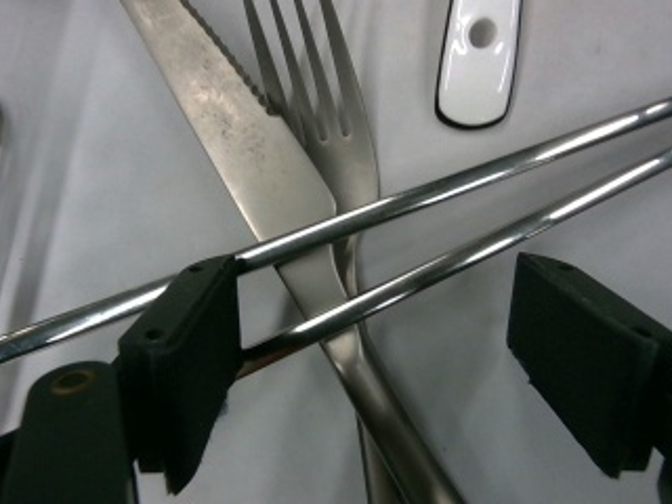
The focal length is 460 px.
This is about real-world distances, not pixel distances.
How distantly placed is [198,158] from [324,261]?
49mm

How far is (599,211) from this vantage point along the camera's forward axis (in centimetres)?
10.9

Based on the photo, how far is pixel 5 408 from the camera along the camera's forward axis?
143mm

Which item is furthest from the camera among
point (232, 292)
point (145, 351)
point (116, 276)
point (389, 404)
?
point (116, 276)

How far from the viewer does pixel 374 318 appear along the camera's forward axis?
120 millimetres

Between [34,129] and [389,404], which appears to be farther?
[34,129]

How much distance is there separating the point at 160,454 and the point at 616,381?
67mm

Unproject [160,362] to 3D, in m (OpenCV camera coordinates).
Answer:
(-0.024, 0.015, 0.062)

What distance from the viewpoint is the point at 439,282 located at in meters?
0.12

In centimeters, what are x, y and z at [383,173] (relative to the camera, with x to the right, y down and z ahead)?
(1.2, -2.1, 11.9)

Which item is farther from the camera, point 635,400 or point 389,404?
point 389,404

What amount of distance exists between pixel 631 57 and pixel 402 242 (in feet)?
0.23

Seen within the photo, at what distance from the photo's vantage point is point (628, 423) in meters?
0.06

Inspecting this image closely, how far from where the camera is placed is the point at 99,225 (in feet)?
0.44

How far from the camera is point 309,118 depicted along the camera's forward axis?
12.1 cm

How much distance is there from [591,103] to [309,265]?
3.07 inches

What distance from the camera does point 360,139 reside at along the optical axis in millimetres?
118

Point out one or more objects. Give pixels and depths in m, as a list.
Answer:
- knife (242, 137): 0.109 m
